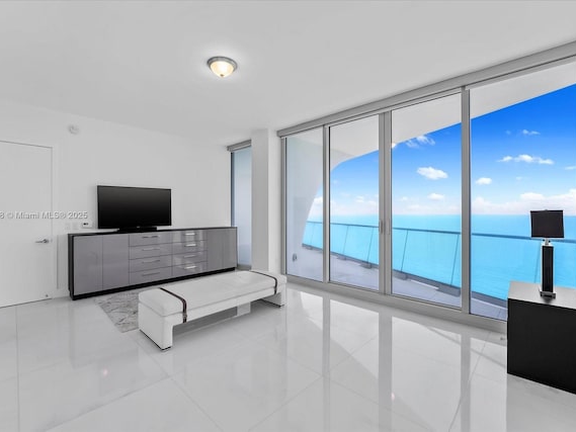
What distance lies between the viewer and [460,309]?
3.25 meters

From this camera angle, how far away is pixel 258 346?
103 inches

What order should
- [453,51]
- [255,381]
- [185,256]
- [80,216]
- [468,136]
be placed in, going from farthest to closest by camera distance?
[185,256] → [80,216] → [468,136] → [453,51] → [255,381]

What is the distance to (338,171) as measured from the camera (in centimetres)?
457

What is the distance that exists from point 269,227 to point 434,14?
3.66m

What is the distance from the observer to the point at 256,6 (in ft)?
6.79

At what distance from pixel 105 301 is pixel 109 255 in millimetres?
710

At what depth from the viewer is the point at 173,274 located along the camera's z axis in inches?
194

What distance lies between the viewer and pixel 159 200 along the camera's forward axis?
505 centimetres

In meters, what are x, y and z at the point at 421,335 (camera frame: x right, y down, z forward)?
(1.38, 1.23, 2.88)

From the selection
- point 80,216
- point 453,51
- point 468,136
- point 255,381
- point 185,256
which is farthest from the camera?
point 185,256

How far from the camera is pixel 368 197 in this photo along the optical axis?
13.6 ft

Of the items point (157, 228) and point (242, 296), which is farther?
point (157, 228)

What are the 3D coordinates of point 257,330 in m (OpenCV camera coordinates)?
(-0.33, 1.24, 2.98)

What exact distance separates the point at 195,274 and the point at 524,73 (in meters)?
5.49

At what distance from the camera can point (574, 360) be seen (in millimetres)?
1989

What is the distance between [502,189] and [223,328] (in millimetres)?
3451

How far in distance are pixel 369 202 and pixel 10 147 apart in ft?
16.7

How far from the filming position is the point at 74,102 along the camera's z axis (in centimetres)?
373

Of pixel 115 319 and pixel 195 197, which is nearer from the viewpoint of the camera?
pixel 115 319

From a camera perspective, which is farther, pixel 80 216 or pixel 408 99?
pixel 80 216

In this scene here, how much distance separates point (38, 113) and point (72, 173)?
2.98 feet

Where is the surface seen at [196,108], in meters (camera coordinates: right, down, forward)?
(-1.36, -1.59, 4.06)
